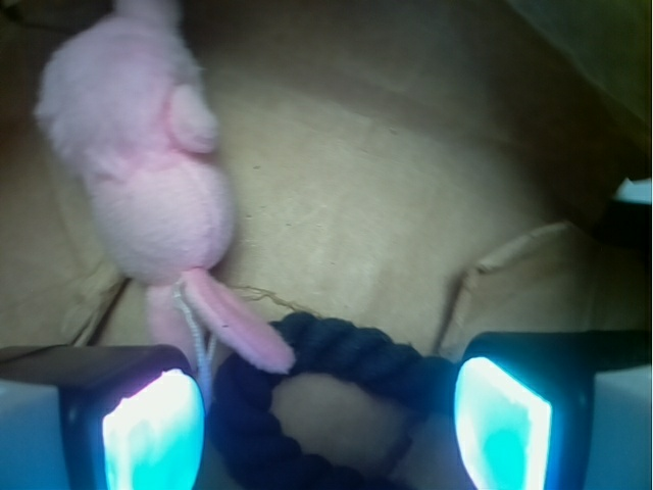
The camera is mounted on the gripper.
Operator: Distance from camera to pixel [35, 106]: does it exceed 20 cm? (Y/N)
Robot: N
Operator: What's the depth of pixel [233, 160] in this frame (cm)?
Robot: ~11.3 cm
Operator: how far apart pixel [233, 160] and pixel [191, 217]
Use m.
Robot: ~0.045 m
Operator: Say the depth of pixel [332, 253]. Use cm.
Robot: ~11.2 cm
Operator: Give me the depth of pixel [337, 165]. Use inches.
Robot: ~4.6 in
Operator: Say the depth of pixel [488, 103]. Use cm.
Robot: ~11.2 cm
